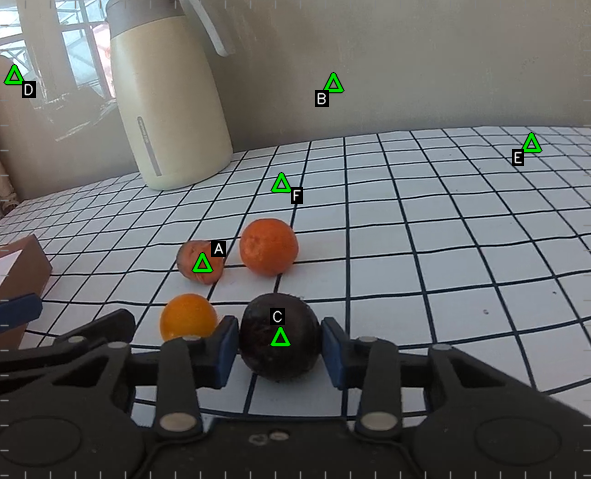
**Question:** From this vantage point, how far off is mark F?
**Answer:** approximately 367 mm

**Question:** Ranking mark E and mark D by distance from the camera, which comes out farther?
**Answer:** mark D

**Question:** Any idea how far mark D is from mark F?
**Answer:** approximately 649 mm

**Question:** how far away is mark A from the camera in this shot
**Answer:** approximately 228 mm

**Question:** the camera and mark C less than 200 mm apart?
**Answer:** yep

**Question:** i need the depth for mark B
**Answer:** approximately 448 mm

